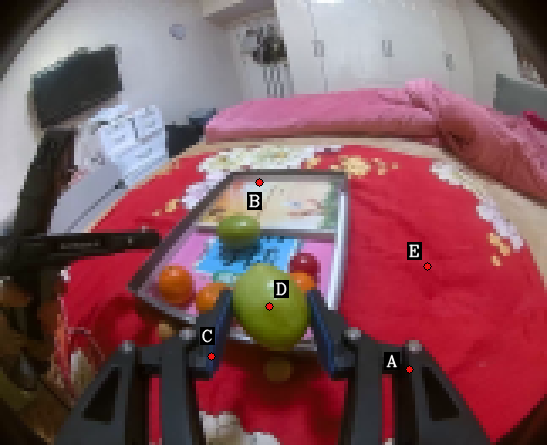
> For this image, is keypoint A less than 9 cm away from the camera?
yes
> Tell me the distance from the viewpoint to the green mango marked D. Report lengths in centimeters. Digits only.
9.5
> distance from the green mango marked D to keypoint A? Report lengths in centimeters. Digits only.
6.7
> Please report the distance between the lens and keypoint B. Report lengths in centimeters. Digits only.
38.7
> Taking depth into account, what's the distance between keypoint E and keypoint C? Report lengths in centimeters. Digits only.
22.8
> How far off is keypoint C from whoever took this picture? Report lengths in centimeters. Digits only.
6.7
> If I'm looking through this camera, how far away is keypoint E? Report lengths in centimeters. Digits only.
18.4
